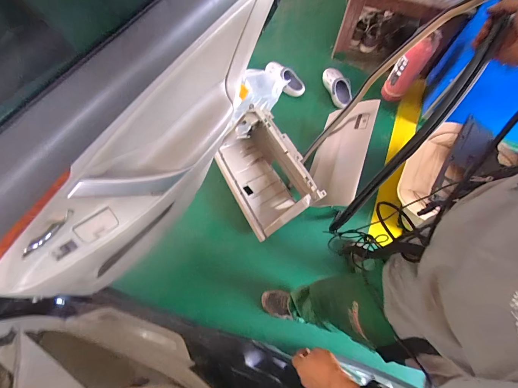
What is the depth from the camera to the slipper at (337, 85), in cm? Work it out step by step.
Opposite edges: (326, 68), (345, 106)
Actual span across the line of sight ≈ 25.1 cm
Span in the image = √((345 - 326)² + (106 - 68)²) = 42 px
Focal length ≈ 280 px
Distance from the camera = focal length · actual span / span in the image = 280 · 25.1 / 42 = 167.3 cm
